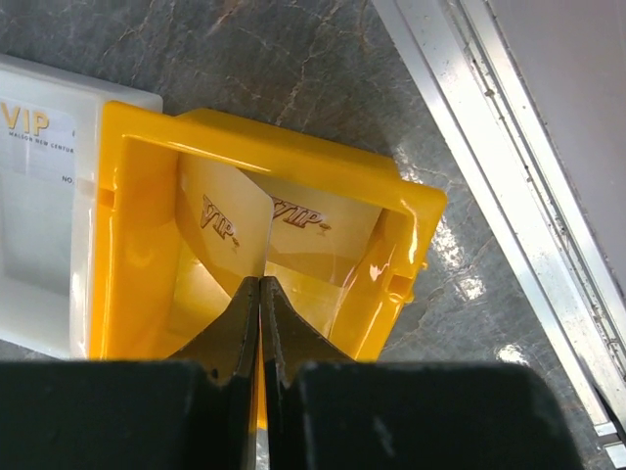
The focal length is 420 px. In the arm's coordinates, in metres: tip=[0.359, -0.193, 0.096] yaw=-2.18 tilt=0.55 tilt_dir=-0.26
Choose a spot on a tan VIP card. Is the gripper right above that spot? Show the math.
Tan VIP card: at (323, 222)
Where the gripper would land: (285, 235)
Offset right in the picture ≈ 0.018 m
Offset up in the picture ≈ 0.008 m
Picture right, in the arm's axes = (cos(yaw), sin(yaw)) = (cos(-2.18), sin(-2.18)) = (-0.572, -0.820)
Picture up, in the arm's axes = (-sin(yaw), cos(yaw)) = (0.820, -0.572)
Move = offset right × picture right + offset up × picture up = 0.018 × (-0.572, -0.820) + 0.008 × (0.820, -0.572) = (-0.004, -0.019) m
Target = tip + move = (0.359, -0.193) + (-0.004, -0.019) = (0.355, -0.212) m
Length of the move = √((-0.004)² + (-0.019)²) = 0.019 m
Lined up (within 0.02 m)? 0.019 < 0.02, so yes
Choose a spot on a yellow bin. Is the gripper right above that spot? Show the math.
Yellow bin: at (158, 301)
Where the gripper would land: (285, 235)
Offset right in the picture ≈ -0.072 m
Offset up in the picture ≈ -0.048 m
Picture right, in the arm's axes = (cos(yaw), sin(yaw)) = (cos(-2.18), sin(-2.18)) = (-0.572, -0.820)
Picture up, in the arm's axes = (-sin(yaw), cos(yaw)) = (0.820, -0.572)
Move = offset right × picture right + offset up × picture up = -0.072 × (-0.572, -0.820) + (-0.048) × (0.820, -0.572) = (0.002, 0.086) m
Target = tip + move = (0.359, -0.193) + (0.002, 0.086) = (0.361, -0.107) m
Length of the move = √(0.002² + 0.086²) = 0.086 m
Lined up (within 0.02 m)? 0.086 ≥ 0.02, so no
